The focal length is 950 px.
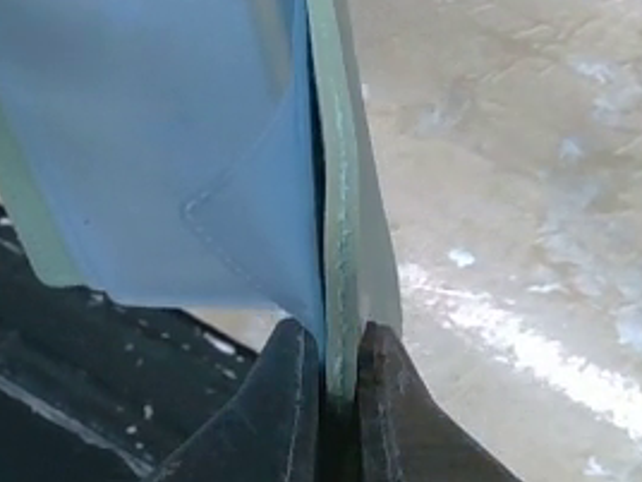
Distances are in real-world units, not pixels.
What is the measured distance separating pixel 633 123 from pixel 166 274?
0.189 meters

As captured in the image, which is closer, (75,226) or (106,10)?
(106,10)

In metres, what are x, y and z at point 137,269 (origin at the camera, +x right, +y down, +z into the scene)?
(-0.037, 0.006, 0.192)

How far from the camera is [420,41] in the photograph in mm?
327

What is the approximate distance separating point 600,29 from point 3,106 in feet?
0.665

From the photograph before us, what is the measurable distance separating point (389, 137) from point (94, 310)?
13.8 centimetres

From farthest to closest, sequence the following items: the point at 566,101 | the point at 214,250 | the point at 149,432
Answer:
the point at 149,432 > the point at 566,101 > the point at 214,250

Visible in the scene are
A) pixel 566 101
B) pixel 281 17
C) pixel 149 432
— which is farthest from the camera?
pixel 149 432

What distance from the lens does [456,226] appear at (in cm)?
33.5

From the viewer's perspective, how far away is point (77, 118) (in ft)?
0.587

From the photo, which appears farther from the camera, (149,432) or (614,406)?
(149,432)

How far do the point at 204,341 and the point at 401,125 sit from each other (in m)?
0.114

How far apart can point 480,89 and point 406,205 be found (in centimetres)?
4.8

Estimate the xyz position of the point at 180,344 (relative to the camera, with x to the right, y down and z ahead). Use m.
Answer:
(-0.055, 0.040, 0.371)

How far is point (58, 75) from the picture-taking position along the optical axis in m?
0.176

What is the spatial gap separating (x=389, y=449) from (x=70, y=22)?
4.27 inches

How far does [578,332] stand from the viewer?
1.083ft

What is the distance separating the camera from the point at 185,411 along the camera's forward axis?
1.230 feet

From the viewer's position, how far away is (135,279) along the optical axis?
19.4cm

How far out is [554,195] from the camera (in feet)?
1.062

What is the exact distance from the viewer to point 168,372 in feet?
1.228

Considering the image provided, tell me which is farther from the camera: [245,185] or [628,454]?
[628,454]

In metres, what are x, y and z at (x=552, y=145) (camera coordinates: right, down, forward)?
(0.079, -0.033, 0.321)
